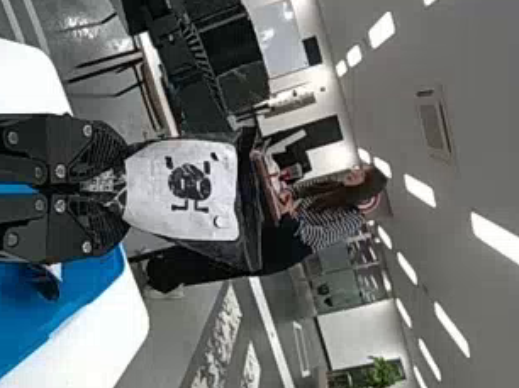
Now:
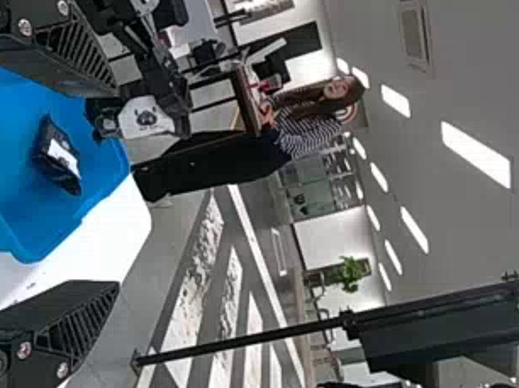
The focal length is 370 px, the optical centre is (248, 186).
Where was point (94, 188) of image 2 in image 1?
[76, 292]
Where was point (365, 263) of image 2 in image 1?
[398, 365]
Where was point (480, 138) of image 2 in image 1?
[515, 230]
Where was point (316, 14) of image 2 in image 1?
[337, 108]
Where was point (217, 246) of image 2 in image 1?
[234, 342]
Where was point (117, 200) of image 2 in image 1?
[107, 302]
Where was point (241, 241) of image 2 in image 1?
[260, 336]
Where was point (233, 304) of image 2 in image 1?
out of view
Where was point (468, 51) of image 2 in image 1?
[492, 143]
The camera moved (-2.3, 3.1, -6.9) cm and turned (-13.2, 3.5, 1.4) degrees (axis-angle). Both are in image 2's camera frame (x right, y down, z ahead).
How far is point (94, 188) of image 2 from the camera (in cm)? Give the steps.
Match in image 1: (76, 292)
Lens distortion: small
Corrected for the turn = (76, 292) rotated by (13.2, -3.5, -1.4) degrees = (57, 210)
Disparity in x = 57 - 94 = -37 px
Pixels from centre = 57 - 248 = -191 px
Depth = (focal length * move right - pixels from centre * move ahead) / disparity = (370 * (-2.3) - (-191) * (-6.9)) / (-37) = (-851 - 1317.9) / (-37) = -2168.9 / (-37) = 58.6 cm
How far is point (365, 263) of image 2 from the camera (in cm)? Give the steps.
Match in image 1: (398, 365)
Lens distortion: small
Corrected for the turn = (398, 365) rotated by (13.2, -3.5, -1.4) degrees = (365, 263)
Disparity in x = 365 - 365 = 0 px, too small to triangulate
Estimated depth: about 733.6 cm
